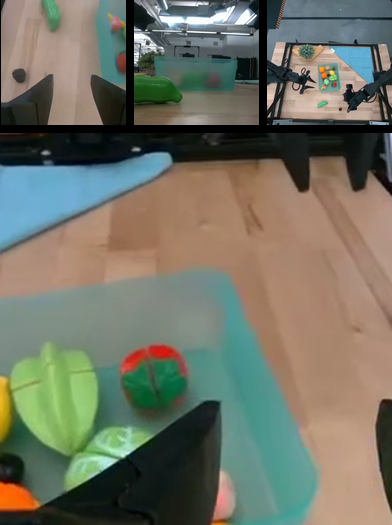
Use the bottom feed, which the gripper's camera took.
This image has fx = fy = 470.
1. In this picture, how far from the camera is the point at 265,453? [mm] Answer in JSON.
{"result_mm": 285}
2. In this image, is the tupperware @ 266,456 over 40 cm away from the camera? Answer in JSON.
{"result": false}
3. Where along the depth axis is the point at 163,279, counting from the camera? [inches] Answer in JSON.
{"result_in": 12.7}
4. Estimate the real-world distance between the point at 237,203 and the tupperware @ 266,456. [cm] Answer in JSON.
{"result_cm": 33.7}
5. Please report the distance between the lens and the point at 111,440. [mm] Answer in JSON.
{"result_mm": 251}
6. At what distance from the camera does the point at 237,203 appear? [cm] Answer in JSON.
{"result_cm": 53.7}
